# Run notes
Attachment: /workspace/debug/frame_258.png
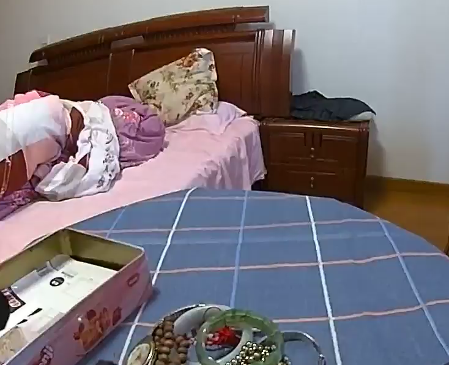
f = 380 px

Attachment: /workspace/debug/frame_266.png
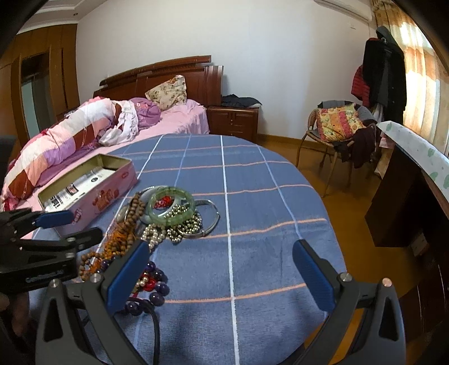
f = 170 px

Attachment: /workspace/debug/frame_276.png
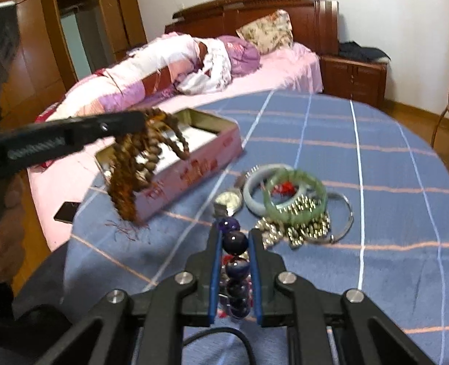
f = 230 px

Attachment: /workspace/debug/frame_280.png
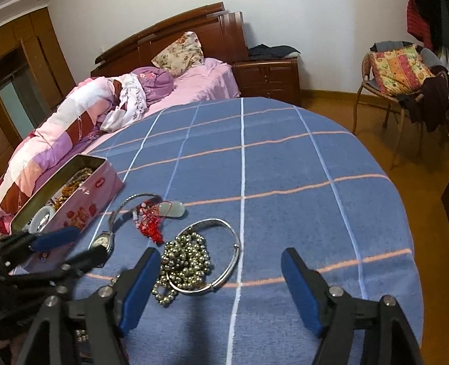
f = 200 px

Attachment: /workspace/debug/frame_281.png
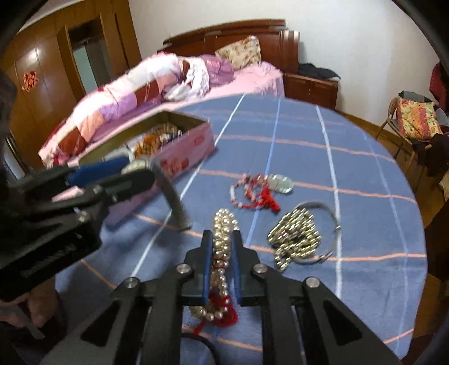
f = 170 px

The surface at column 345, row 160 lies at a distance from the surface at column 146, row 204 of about 0.28 m.
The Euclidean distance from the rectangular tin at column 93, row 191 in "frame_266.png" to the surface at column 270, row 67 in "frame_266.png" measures 2.07 m.
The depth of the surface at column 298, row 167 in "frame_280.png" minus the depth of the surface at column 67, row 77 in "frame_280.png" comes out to -1.92 m.
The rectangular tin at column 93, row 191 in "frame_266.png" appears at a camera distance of 0.22 m.
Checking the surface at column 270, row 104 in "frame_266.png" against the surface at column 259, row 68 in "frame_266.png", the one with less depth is the surface at column 259, row 68 in "frame_266.png".
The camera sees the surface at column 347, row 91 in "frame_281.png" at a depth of 1.21 m.
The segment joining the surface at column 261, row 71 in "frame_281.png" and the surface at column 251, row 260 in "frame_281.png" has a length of 1.61 m.
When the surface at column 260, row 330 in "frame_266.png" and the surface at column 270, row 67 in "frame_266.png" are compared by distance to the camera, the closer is the surface at column 260, row 330 in "frame_266.png".
